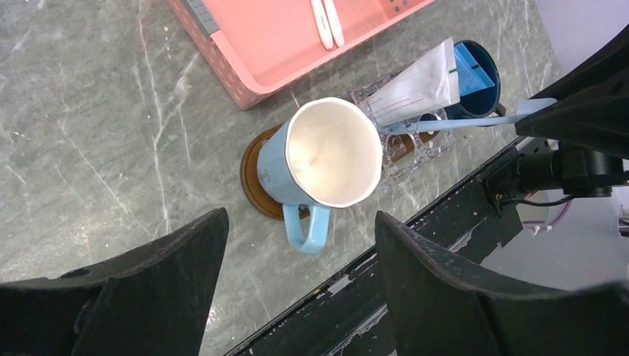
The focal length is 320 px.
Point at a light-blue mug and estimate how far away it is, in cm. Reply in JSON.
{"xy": [320, 159], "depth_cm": 31.5}
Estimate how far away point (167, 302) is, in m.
0.089
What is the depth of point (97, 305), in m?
0.061
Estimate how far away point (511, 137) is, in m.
0.558
